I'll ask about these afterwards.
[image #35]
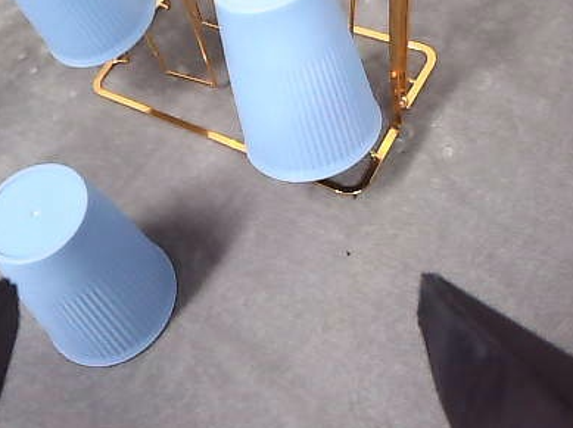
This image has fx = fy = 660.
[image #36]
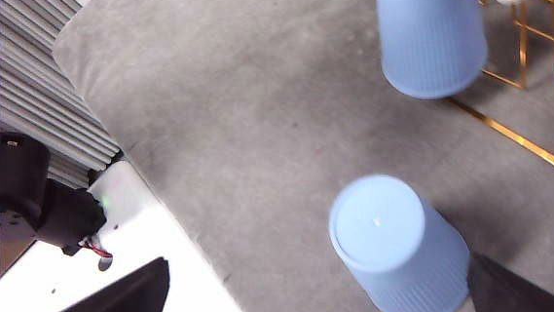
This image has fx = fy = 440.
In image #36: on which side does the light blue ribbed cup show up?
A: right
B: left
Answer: A
